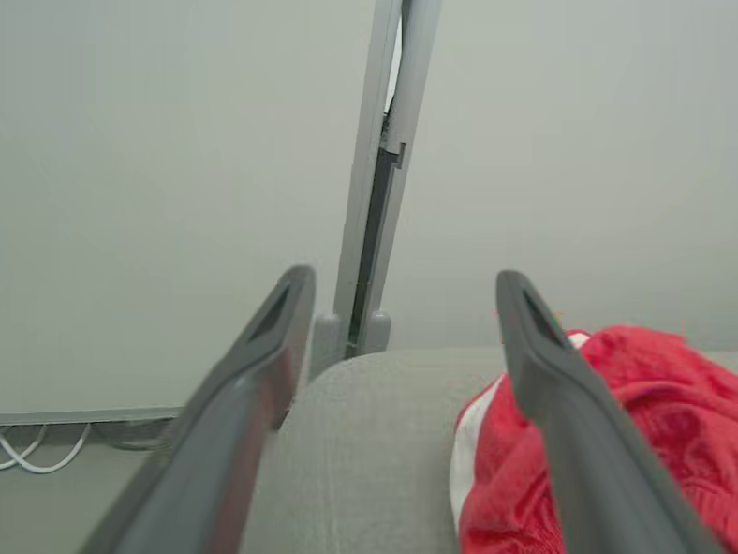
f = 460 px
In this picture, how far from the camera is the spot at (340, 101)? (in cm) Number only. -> 56.0
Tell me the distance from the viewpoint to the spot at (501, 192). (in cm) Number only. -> 67.1
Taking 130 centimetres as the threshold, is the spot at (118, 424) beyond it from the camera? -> Nope
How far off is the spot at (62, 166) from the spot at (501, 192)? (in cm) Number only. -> 55.6
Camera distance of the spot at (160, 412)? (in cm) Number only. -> 70.3
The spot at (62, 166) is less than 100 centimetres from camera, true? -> Yep
